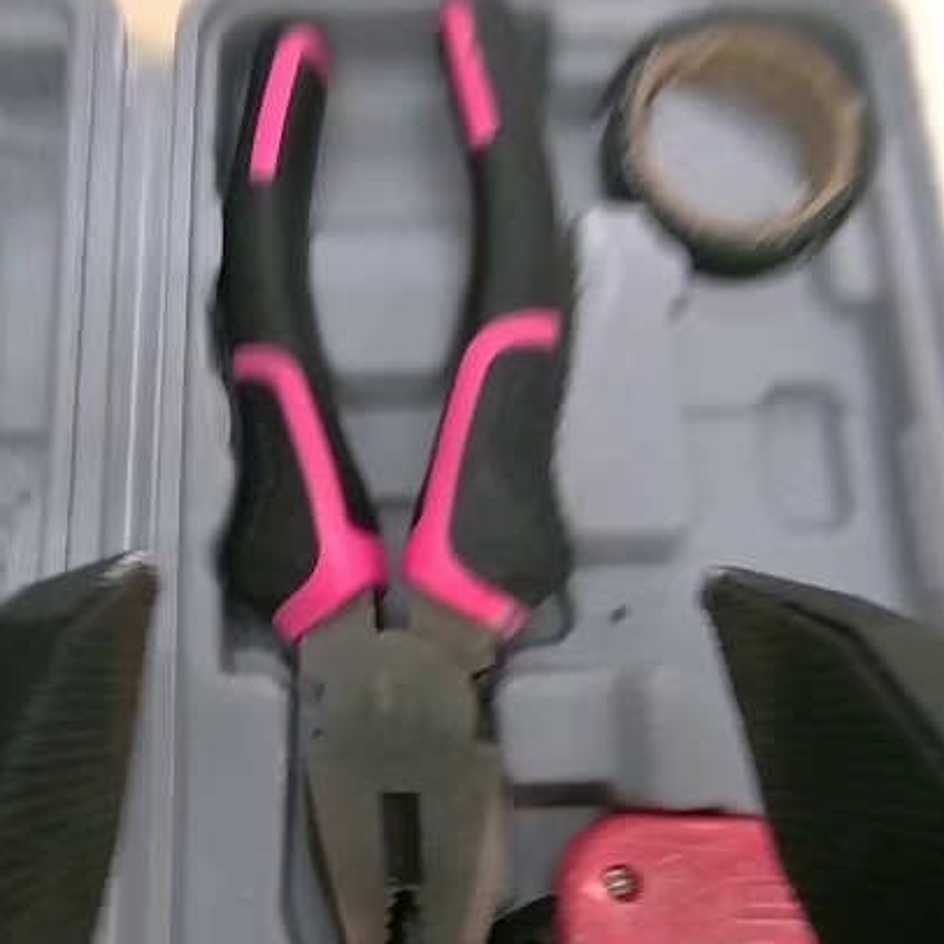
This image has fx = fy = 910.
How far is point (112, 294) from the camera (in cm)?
13.4
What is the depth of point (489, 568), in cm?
12.0
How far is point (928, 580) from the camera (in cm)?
13.1
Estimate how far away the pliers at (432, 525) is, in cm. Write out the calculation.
Real size ~ 4.6 cm
Endpoints: (231, 525), (563, 525)
Size in the image = 563 - 231 = 332 px
Depth = focal length * real size / size in the image = 910 * 4.6 / 332 = 12.6 cm
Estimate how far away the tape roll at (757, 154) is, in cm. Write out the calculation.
Real size ~ 4.4 cm
Endpoints: (635, 51), (837, 221)
Size in the image = sqrt((837 - 635)**2 + (221 - 51)**2) = 264 px
Depth = focal length * real size / size in the image = 910 * 4.4 / 264 = 15.2 cm
